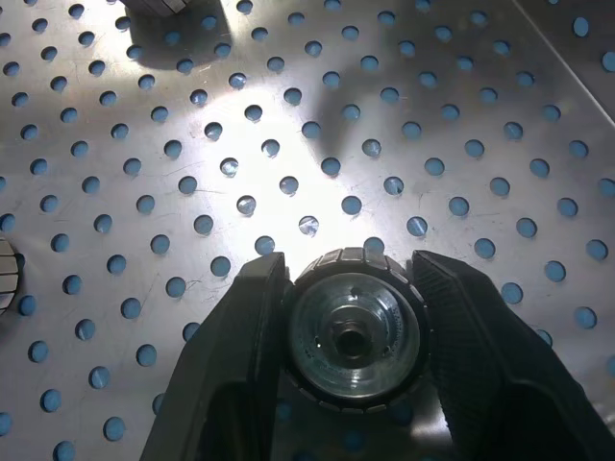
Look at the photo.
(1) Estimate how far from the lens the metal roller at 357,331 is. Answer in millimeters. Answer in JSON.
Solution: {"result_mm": 92}
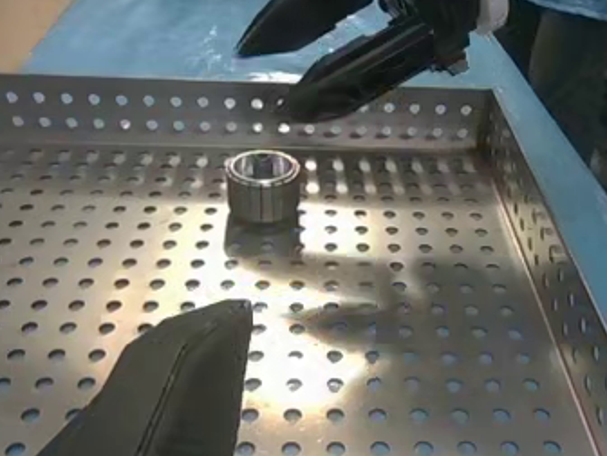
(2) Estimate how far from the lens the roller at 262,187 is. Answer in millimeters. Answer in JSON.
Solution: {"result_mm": 330}
